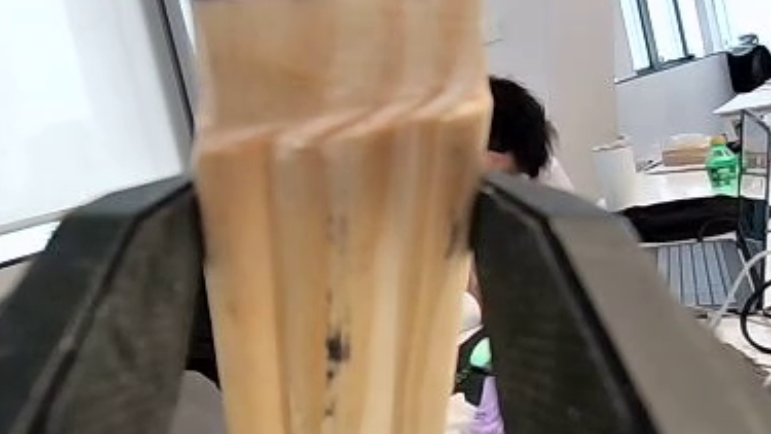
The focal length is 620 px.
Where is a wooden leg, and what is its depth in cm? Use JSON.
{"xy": [342, 323], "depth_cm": 9.8}
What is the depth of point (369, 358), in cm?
10.1
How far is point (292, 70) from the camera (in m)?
0.086
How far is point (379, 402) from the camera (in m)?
0.103
